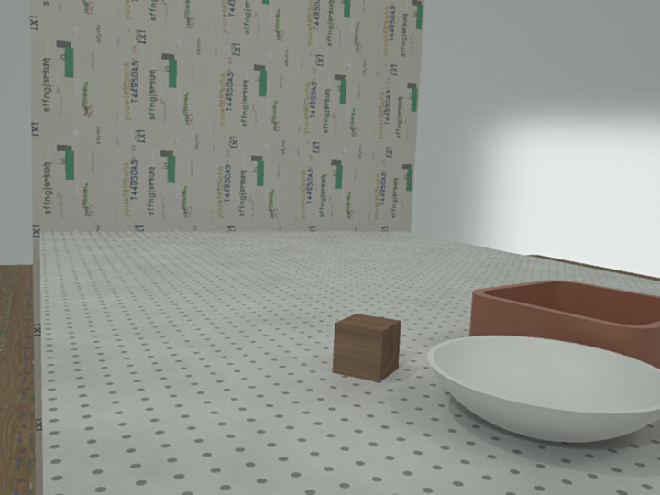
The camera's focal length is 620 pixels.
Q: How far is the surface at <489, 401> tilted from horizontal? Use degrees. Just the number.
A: 58
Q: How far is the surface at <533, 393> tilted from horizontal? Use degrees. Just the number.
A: 1
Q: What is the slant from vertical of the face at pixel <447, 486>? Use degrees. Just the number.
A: 90
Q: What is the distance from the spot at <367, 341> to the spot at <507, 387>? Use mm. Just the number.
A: 77
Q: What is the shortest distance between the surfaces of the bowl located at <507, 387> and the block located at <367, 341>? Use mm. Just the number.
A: 29
